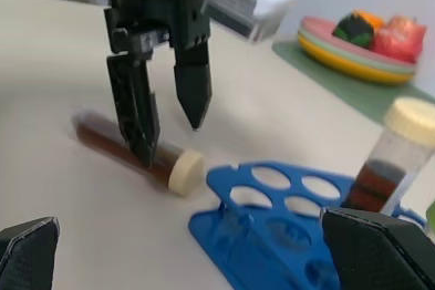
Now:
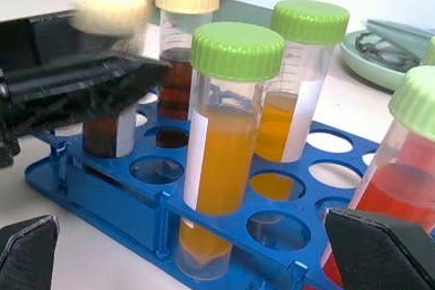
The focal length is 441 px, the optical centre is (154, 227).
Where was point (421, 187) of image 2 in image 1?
out of view
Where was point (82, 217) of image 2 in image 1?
[234, 287]
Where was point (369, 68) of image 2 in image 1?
out of view
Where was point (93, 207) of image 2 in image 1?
[250, 284]
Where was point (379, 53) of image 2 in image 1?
out of view
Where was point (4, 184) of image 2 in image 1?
[170, 224]
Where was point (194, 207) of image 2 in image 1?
out of view
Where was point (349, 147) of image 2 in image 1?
out of view
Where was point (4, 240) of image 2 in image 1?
on the gripper
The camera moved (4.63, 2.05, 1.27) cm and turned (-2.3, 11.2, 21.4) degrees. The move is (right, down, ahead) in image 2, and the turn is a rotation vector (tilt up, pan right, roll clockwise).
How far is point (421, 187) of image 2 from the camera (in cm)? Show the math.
Same point in image 1: out of view, so can't triangulate
Depth by eye ~ 12.9 cm
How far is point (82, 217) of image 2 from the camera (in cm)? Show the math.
Same point in image 1: (234, 287)
Lens distortion: small
Corrected for the turn = (234, 287) rotated by (2.3, -11.2, -21.4) degrees = (161, 252)
Parallax in x = 161 - 82 = 79 px
Pixels from centre = 161 - 154 = 7 px
Depth = (focal length * move right - pixels from centre * move ahead) / parallax = (441 * 4.63 - 7 * 1.27) / 79 = (2041.83 - 8.89) / 79 = 2032.94 / 79 = 25.7 cm
